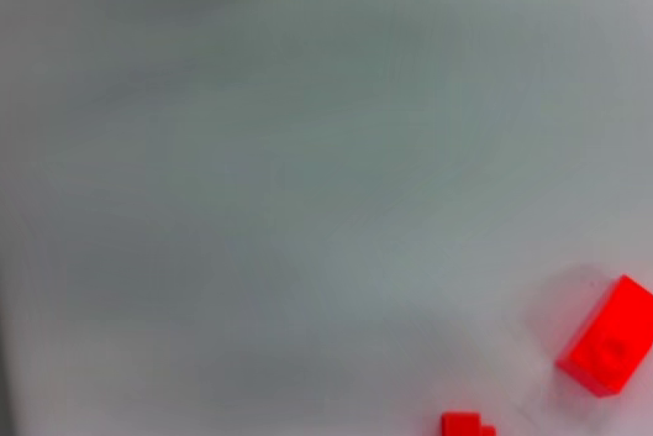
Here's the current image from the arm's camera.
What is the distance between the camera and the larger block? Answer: Around 20.5 centimetres
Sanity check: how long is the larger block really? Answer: Around 3.2 centimetres
